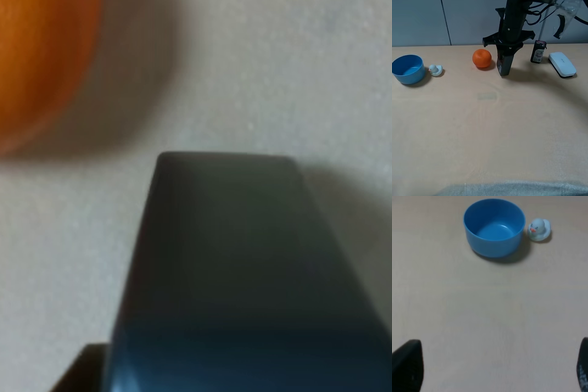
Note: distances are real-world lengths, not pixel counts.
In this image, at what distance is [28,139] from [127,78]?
39 mm

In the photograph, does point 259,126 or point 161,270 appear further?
point 259,126

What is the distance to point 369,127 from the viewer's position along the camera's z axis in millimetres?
189

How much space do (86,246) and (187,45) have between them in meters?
0.059

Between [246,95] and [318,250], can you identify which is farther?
[246,95]

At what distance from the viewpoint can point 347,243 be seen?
195mm

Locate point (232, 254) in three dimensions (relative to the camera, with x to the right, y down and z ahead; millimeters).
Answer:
(5, 9, 108)

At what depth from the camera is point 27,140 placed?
0.531 ft

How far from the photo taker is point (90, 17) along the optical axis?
0.515 ft

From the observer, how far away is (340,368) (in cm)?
8.5

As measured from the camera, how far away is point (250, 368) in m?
0.084

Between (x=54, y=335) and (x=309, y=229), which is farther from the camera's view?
(x=54, y=335)

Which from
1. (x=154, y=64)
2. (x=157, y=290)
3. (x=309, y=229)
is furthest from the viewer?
(x=154, y=64)

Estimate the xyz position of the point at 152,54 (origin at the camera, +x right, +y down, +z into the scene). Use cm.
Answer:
(-1.1, -3.6, 18.9)

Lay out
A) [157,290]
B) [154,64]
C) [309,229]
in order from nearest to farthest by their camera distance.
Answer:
[157,290], [309,229], [154,64]

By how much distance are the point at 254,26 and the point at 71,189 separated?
6.4cm

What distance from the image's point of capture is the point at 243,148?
19.2cm

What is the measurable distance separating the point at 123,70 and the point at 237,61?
29 mm

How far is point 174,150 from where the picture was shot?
19.3cm

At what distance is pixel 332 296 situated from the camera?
0.315 ft

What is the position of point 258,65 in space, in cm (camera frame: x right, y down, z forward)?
(1.6, -3.3, 18.8)

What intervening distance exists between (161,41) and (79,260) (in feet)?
0.203
